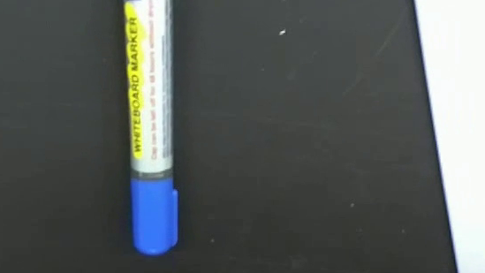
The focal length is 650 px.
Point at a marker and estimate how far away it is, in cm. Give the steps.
Pixel: (153, 86)
Opposite edges: (127, 94), (173, 93)
Span in pixels = √((173 - 127)² + (94 - 93)²) = 46 px
Actual span ≈ 1.8 cm
Distance from the camera = focal length × actual span / span in pixels = 650 × 1.8 / 46 = 25.4 cm
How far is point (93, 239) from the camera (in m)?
0.297
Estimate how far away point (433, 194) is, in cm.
29.8
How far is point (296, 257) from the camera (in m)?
0.308
